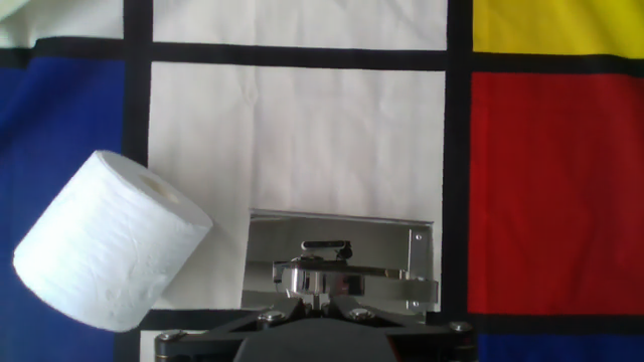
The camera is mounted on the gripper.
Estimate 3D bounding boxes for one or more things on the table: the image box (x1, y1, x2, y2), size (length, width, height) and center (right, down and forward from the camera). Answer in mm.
- white toilet paper roll: [13, 151, 212, 332], [110, 107, 106], [-167, 49, 393] mm

